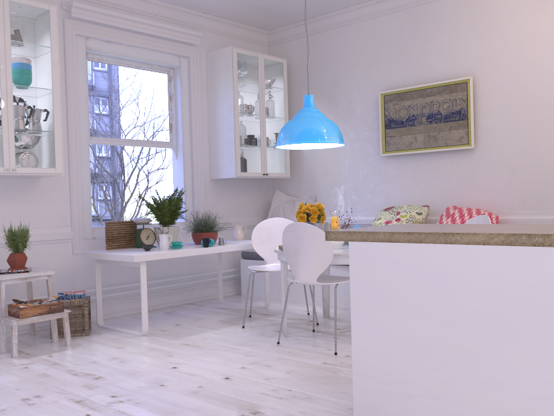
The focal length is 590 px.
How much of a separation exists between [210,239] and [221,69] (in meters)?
1.97

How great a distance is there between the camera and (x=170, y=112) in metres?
6.05

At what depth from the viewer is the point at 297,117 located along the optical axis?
4612 millimetres

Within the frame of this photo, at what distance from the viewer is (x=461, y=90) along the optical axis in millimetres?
5206

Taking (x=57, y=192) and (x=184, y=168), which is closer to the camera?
(x=57, y=192)

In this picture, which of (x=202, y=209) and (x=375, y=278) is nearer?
(x=375, y=278)

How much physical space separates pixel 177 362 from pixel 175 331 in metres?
0.92

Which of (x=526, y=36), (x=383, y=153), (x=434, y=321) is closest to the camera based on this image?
(x=434, y=321)

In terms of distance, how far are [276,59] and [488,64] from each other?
230 centimetres

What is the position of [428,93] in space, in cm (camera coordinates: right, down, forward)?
(139, -105, 543)

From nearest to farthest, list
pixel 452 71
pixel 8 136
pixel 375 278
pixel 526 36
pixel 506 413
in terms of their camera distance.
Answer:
pixel 506 413
pixel 375 278
pixel 8 136
pixel 526 36
pixel 452 71

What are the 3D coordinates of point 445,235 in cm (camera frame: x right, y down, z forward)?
(65, 11, 227)

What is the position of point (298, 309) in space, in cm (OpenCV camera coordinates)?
(19, 92, 533)

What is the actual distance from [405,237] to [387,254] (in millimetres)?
116

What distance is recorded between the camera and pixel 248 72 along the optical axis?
6.11m

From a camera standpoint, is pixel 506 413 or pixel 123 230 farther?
pixel 123 230

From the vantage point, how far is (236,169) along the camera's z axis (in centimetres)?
597

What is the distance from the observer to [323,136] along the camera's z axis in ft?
14.6

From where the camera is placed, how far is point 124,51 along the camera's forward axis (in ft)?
18.2

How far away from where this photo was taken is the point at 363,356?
8.38 feet

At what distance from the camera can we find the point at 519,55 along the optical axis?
4.91 metres

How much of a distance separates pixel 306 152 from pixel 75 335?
3.15m

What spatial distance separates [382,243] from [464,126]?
311 centimetres
